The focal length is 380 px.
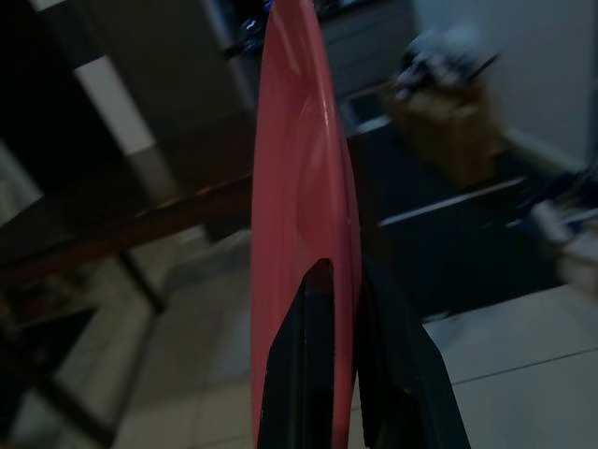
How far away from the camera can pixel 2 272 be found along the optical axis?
0.857m

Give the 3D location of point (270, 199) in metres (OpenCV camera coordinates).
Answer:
(-0.015, -0.010, 0.204)

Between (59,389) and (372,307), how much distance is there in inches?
45.81

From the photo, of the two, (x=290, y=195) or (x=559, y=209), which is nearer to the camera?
(x=290, y=195)

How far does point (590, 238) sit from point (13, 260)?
1378mm

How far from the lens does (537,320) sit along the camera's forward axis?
919mm

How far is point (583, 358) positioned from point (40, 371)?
1.271 m

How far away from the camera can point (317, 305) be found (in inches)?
3.09

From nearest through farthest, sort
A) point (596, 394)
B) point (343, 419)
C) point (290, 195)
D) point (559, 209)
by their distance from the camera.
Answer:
point (343, 419) → point (290, 195) → point (596, 394) → point (559, 209)

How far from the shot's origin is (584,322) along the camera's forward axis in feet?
2.877

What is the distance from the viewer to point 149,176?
91.9 centimetres

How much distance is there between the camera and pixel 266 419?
62 mm

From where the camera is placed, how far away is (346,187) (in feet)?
0.240

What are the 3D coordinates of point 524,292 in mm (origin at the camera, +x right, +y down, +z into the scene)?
(596, 197, 992)

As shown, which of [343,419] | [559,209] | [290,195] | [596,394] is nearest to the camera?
[343,419]

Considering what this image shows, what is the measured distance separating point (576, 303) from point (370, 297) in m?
1.086

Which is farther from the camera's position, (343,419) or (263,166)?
(263,166)

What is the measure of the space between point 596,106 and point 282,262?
1.271 meters

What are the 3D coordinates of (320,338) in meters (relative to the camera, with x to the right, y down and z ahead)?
(0.004, 0.023, 0.072)

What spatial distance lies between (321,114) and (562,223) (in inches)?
48.28

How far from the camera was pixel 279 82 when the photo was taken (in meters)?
0.173

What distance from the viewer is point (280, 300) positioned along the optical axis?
0.189 meters

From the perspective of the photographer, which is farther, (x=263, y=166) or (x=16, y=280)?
(x=16, y=280)
